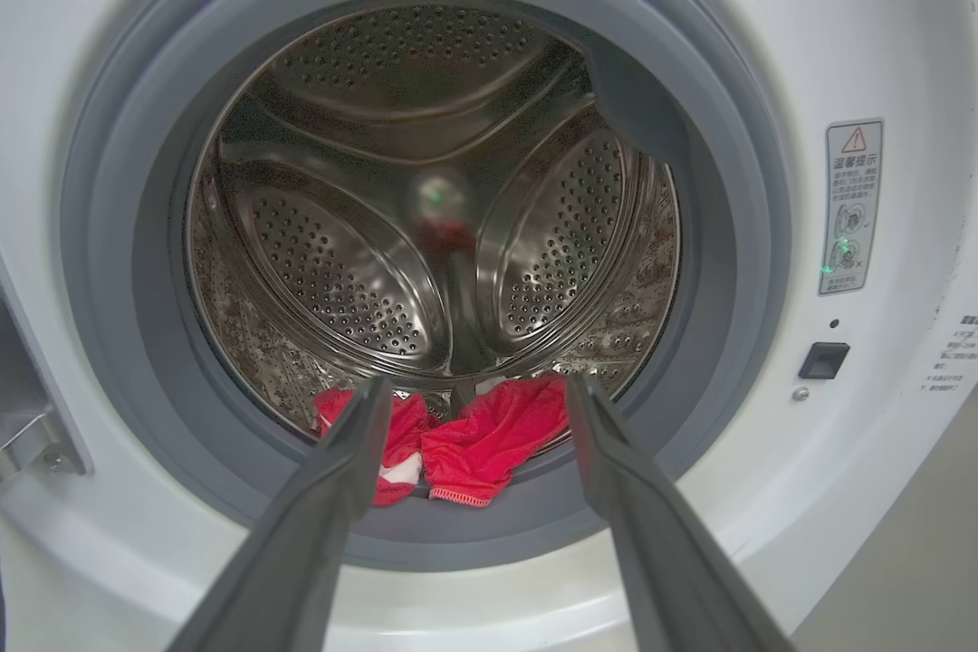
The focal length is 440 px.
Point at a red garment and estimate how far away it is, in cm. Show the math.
Pixel: (474, 446)
Endpoints: (473, 401), (517, 465)
Size in the image = √((517 − 473)² + (465 − 401)²) = 78 px
Actual size ≈ 5.9 cm
Depth = focal length × actual size / size in the image = 440 × 5.9 / 78 = 33.3 cm
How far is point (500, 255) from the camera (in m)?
0.519
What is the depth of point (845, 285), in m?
0.210
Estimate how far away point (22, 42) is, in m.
0.131
